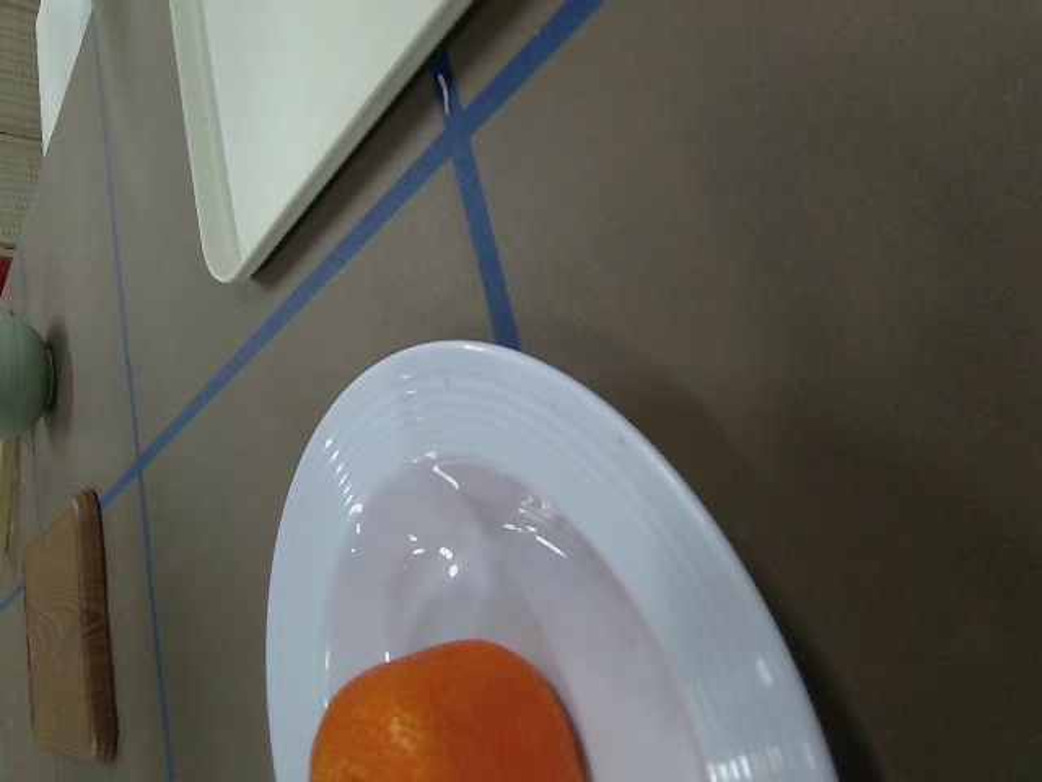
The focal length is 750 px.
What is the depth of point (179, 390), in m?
0.467
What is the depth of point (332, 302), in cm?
31.6
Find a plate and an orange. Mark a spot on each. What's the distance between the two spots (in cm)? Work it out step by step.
Plate: at (472, 497), depth ≈ 20.5 cm
Orange: at (450, 712), depth ≈ 17.7 cm
Offset in the image plane ≈ 4.7 cm
Depth offset = 20.5 − 17.7 = 2.8 cm
Total distance = √(offset in the image plane² + depth offset²) = √(4.7² + 2.8²) = 5.5 cm
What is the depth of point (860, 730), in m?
0.150
